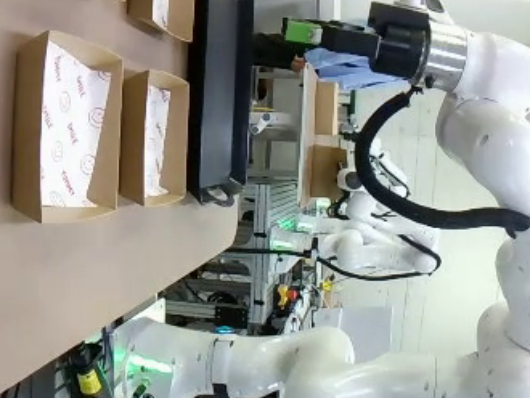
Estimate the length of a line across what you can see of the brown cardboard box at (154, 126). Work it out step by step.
Actual size ≈ 15.7 cm
Edges: (152, 206), (157, 71)
Size in pixels = sqrt((157 - 152)^2 + (206 - 71)^2) = 135 px
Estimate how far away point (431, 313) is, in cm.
444.7
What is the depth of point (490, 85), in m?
0.653
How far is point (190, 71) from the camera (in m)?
0.780
